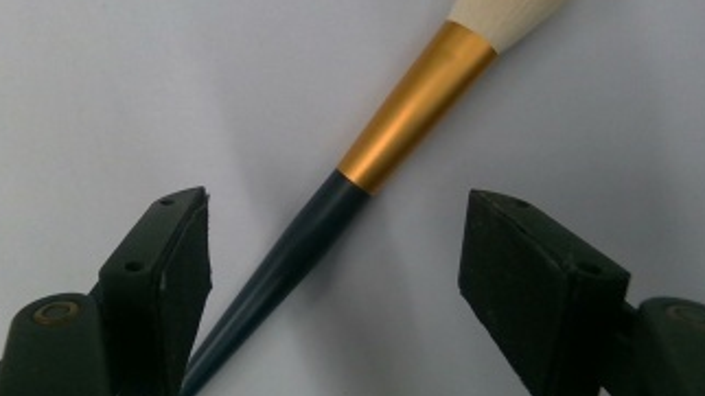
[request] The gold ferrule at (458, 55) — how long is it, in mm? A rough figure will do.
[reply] Around 46 millimeters
